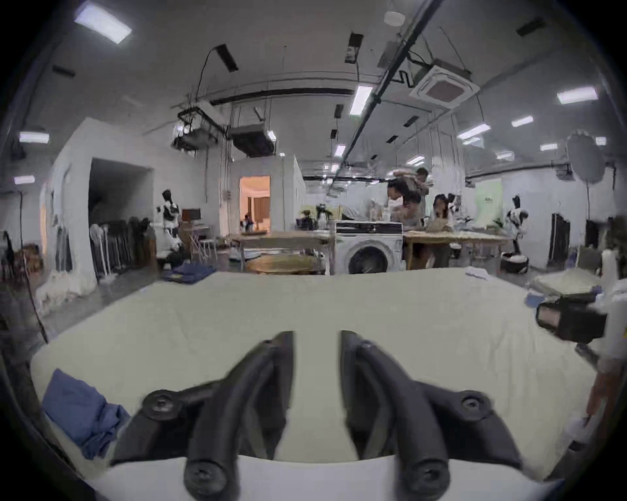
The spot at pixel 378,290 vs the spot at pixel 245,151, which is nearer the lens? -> The spot at pixel 378,290.
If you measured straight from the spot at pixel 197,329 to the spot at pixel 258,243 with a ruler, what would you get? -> Approx. 1.15 metres.
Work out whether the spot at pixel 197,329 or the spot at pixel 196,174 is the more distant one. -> The spot at pixel 196,174.
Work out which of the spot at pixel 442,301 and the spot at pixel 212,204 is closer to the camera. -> The spot at pixel 442,301.
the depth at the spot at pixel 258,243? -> Approx. 1.54 metres.
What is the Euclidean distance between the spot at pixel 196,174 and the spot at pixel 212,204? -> Approx. 1.18 metres.
